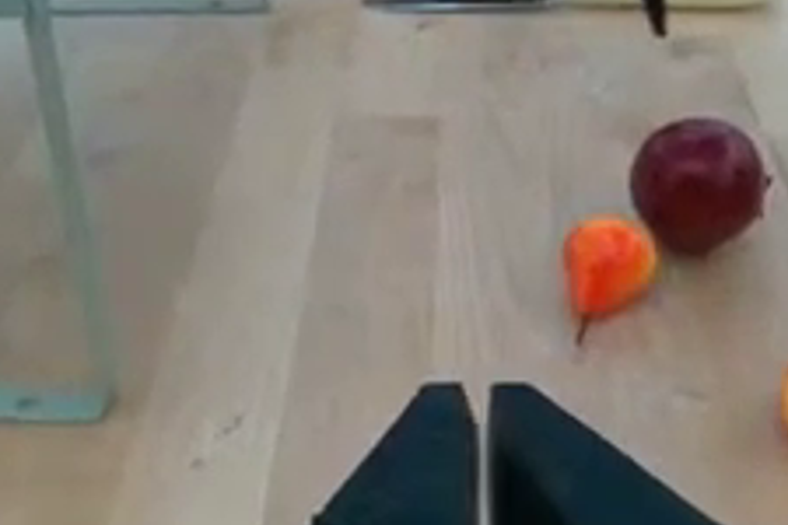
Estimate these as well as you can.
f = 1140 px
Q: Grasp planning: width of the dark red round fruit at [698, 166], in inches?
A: 1.8 inches.
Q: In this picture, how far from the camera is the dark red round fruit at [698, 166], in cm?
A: 39.9 centimeters.
